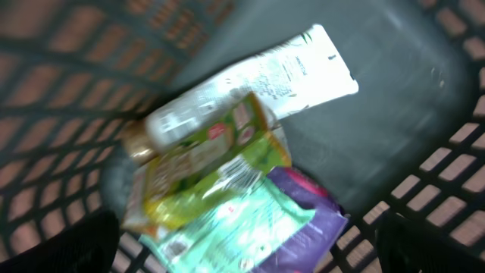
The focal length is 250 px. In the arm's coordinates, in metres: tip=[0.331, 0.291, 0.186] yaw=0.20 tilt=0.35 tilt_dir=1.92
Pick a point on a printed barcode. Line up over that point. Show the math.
Printed barcode: pixel (239, 175)
Where the gripper would land: (247, 175)
Error right in the picture ≈ -0.005 m
Error up in the picture ≈ 0.000 m
Picture right, in the arm's axes = (cos(yaw), sin(yaw)) = (cos(0.20), sin(0.20)) = (0.980, 0.199)
Picture up, in the arm's axes = (-sin(yaw), cos(yaw)) = (-0.199, 0.980)
Move = error right * picture right + error up * picture up = -0.005 * (0.980, 0.199) + 0.000 * (-0.199, 0.980) = (-0.005, -0.001) m
New position = tip + move = (0.331, 0.291) + (-0.005, -0.001) = (0.326, 0.290) m
Length of the move = sqrt((-0.005)^2 + (-0.001)^2) = 0.005 m
Already lined up (within 0.02 m)? 0.005 < 0.02, so yes
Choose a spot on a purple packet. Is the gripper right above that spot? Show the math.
Purple packet: pixel (295, 258)
Where the gripper would land: (247, 175)
Error right in the picture ≈ 0.041 m
Error up in the picture ≈ -0.081 m
Picture right, in the arm's axes = (cos(yaw), sin(yaw)) = (cos(0.20), sin(0.20)) = (0.980, 0.199)
Picture up, in the arm's axes = (-sin(yaw), cos(yaw)) = (-0.199, 0.980)
Move = error right * picture right + error up * picture up = 0.041 * (0.980, 0.199) + (-0.081) * (-0.199, 0.980) = (0.056, -0.071) m
New position = tip + move = (0.331, 0.291) + (0.056, -0.071) = (0.387, 0.220) m
Length of the move = sqrt(0.056^2 + (-0.071)^2) = 0.090 m
Lined up (within 0.02 m)? 0.090 >= 0.02, so no
